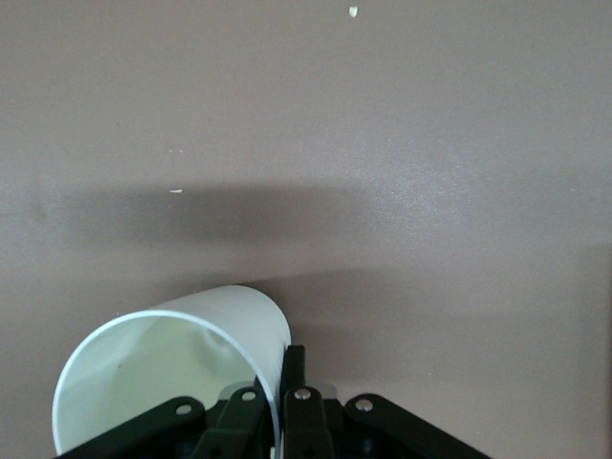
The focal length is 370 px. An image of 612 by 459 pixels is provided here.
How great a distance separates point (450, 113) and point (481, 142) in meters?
0.021

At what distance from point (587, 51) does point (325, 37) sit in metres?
0.126

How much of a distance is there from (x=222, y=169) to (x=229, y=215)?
0.023m

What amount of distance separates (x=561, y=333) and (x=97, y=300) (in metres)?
0.240

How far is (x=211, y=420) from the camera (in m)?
0.112

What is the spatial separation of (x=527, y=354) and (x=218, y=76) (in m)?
0.210

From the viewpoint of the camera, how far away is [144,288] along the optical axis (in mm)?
191

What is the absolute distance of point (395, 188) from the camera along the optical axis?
0.184 m

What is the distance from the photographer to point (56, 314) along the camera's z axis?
193 mm

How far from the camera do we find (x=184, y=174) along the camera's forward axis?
0.187 metres

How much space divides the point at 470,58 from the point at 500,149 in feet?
0.153

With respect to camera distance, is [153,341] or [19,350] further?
[19,350]

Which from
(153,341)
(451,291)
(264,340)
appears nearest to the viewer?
(264,340)

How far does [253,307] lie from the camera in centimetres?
15.6

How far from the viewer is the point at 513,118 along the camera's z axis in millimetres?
180

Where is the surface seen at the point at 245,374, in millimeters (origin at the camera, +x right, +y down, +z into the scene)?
(-33, 75, 193)

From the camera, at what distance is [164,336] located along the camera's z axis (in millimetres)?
176

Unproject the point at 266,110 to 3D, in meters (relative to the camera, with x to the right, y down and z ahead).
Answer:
(-0.021, -0.060, 0.183)

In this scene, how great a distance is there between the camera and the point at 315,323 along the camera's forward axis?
18.9 centimetres

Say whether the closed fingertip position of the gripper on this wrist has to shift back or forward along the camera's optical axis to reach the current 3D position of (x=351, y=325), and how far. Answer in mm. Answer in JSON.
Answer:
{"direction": "forward", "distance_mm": 25}

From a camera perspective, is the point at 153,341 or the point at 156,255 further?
the point at 156,255

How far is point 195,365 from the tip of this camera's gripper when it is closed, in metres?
0.054

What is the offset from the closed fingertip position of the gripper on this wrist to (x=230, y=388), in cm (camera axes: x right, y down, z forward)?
(-2.9, 2.2, 2.7)

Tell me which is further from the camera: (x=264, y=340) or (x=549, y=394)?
(x=549, y=394)

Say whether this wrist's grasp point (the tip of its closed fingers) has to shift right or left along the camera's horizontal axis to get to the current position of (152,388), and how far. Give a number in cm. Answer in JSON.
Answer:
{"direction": "left", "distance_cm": 5.6}

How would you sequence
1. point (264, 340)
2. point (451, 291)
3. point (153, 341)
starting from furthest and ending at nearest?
point (451, 291)
point (153, 341)
point (264, 340)

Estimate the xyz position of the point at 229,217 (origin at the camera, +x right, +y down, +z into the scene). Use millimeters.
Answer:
(-40, -7, 187)
